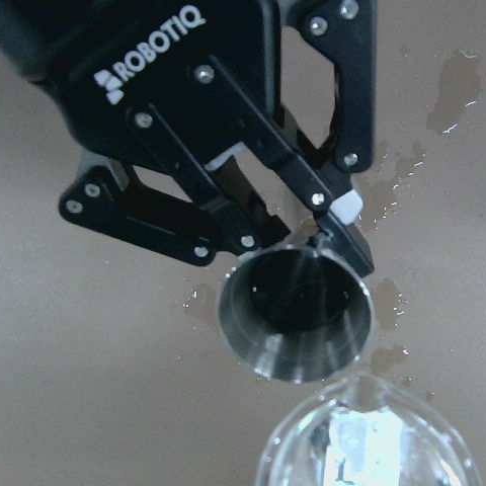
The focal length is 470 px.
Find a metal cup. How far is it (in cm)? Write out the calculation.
Position in the image: (296, 308)
Edges: (285, 246), (306, 381)
Size in the image = sqrt((306 - 285)^2 + (381 - 246)^2) = 137 px
True size: about 4.7 cm
Depth = focal length * true size / size in the image = 470 * 4.7 / 137 = 16.1 cm
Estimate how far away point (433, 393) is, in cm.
39.5
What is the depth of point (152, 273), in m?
0.375
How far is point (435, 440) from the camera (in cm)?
39.5
